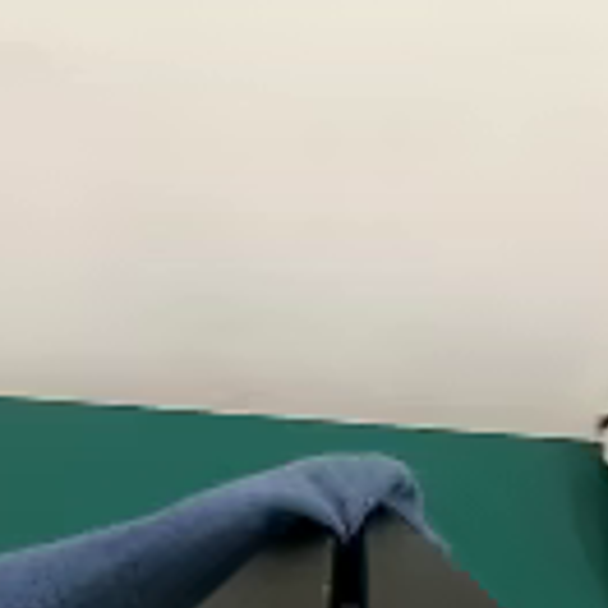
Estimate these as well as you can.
The z-distance from the camera to the spot at pixel (287, 591) is 12.7 cm.
As the crow flies, the spot at pixel (287, 591) to the spot at pixel (301, 578) is 0.5 cm.
The spot at pixel (444, 568) sits 13.6 cm from the camera.
In the real scene, the spot at pixel (393, 587) and the spot at pixel (301, 568) are separated by 1.2 cm, point to point.
